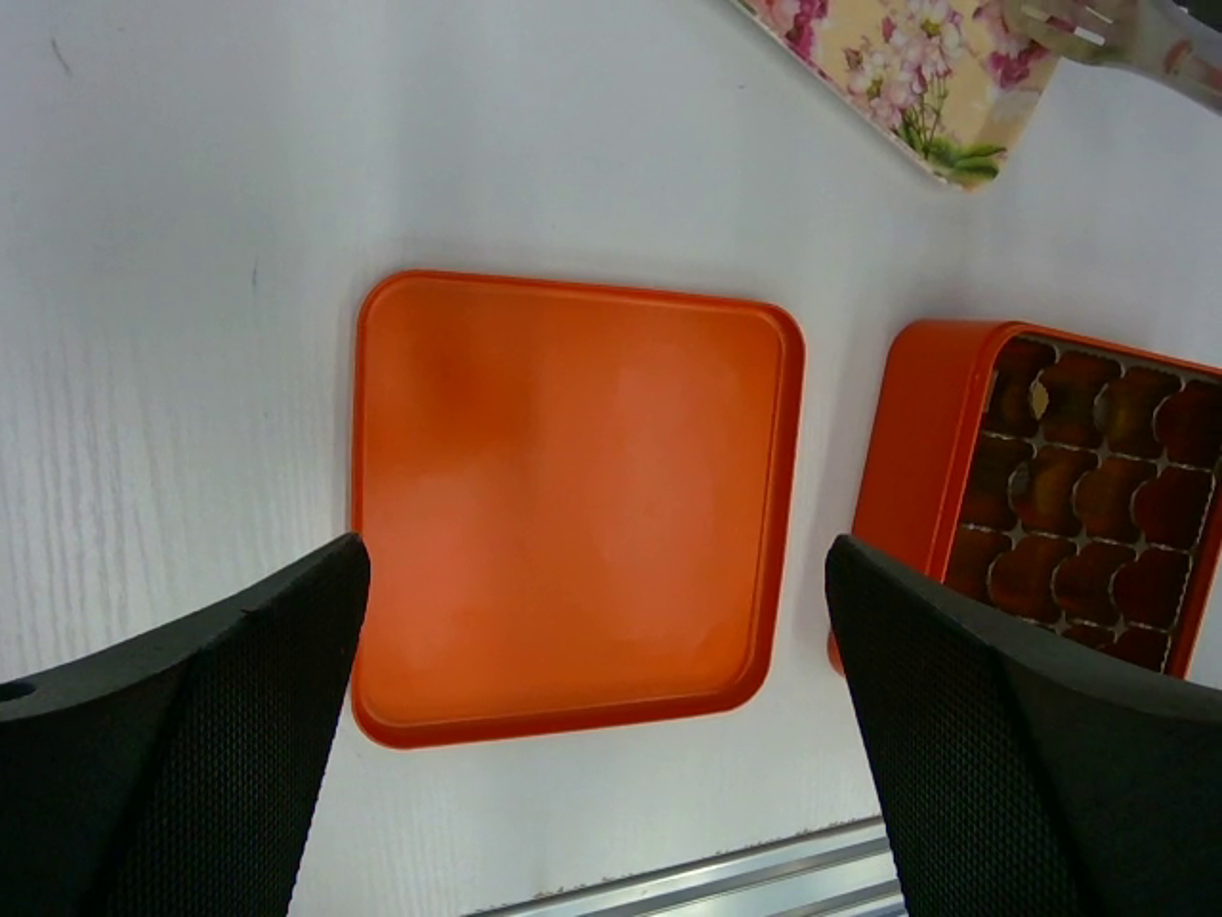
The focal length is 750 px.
Can you estimate how wide the lid located at (575, 449) actually is? Report lengths in centimeters. Number only.
18.9

how far the floral tray located at (936, 71) from the lid located at (575, 449)
Report lengths in centimeters. Number only.
23.3

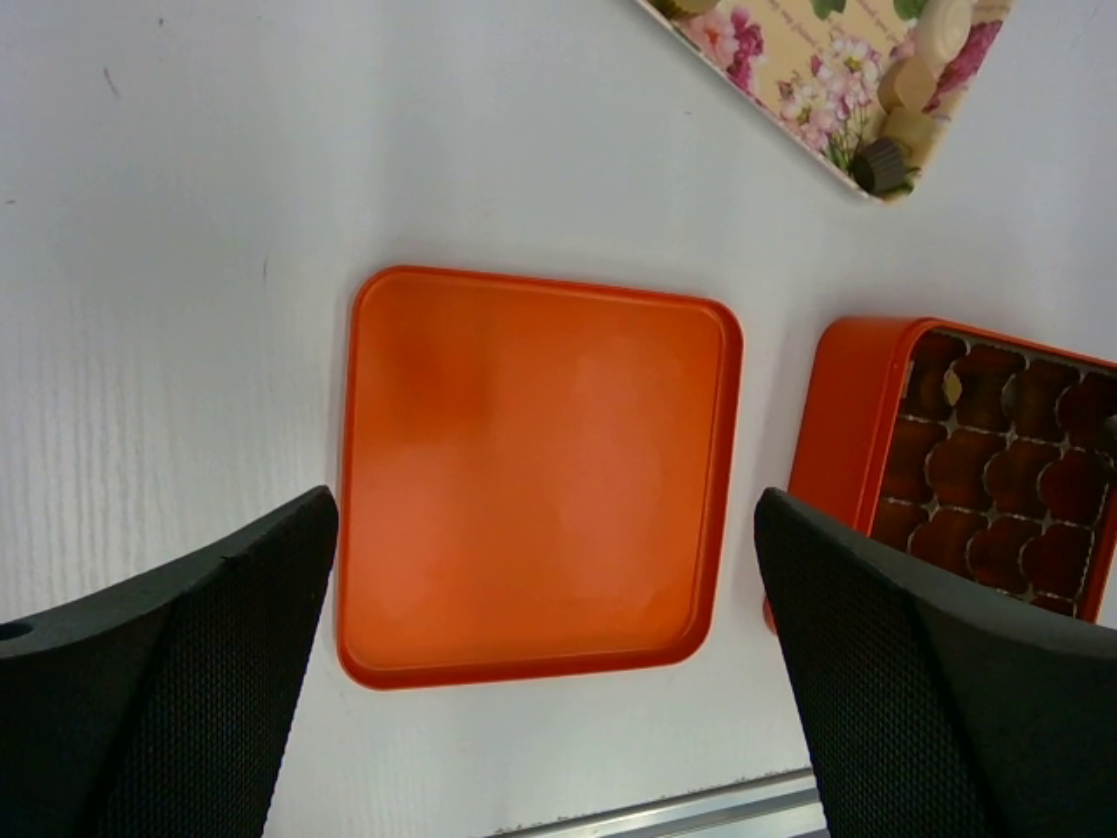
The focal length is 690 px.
Can you estimate how wide the tray located at (541, 426) actually is? Report lengths in centimeters. Number only.
18.9

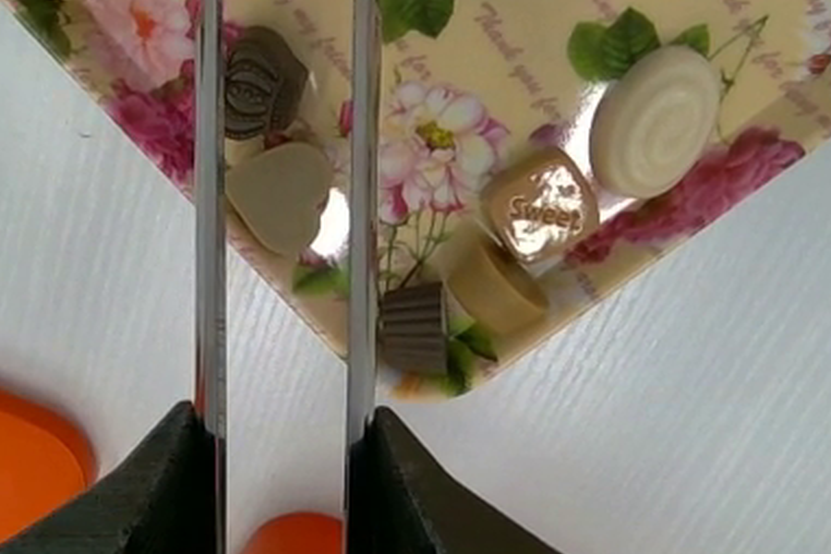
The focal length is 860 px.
Can you estimate how wide the tan chocolate located at (542, 201) actually is? Report lengths in centimeters. Number only.
2.6

